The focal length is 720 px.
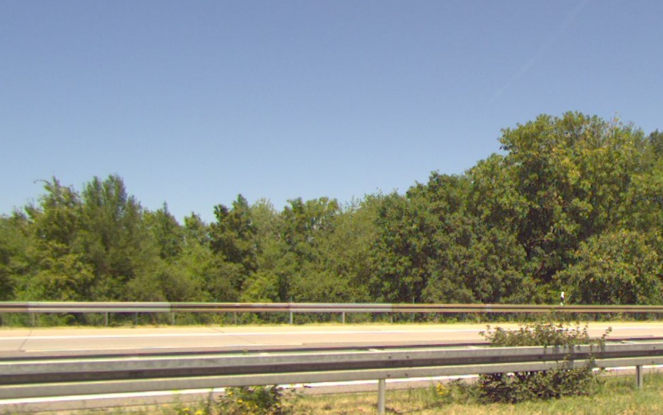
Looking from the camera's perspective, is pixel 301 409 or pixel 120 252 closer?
pixel 301 409

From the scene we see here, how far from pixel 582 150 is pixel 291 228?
92.5ft

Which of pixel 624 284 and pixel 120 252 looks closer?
pixel 624 284

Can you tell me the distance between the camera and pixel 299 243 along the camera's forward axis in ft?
209

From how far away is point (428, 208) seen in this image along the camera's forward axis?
57.7m

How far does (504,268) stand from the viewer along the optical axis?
46236 millimetres

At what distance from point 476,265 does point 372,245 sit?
12724mm

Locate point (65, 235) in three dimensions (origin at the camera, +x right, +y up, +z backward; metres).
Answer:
(-20.73, -2.32, -62.84)

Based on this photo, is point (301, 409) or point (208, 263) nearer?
point (301, 409)

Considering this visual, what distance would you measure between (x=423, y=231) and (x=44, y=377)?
5197 cm

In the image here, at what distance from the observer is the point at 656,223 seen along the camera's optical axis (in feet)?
160

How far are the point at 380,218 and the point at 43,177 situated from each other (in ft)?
89.7

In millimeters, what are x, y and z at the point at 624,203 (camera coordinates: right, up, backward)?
(21044, 427, -49302)

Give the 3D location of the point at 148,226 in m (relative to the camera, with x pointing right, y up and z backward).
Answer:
(-17.32, -1.98, -75.12)

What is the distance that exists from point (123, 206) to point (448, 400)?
59294mm

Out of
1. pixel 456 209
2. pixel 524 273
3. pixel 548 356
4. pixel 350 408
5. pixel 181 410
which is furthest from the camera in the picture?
pixel 456 209

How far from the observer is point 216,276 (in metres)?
66.2

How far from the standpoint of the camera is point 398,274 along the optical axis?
2173 inches

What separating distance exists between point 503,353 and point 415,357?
120cm

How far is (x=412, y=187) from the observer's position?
62.0 metres

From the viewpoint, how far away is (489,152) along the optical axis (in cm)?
5669

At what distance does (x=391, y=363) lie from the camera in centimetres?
798

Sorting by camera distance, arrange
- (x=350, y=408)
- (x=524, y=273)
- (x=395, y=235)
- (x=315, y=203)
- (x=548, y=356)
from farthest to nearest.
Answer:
(x=315, y=203) → (x=395, y=235) → (x=524, y=273) → (x=548, y=356) → (x=350, y=408)
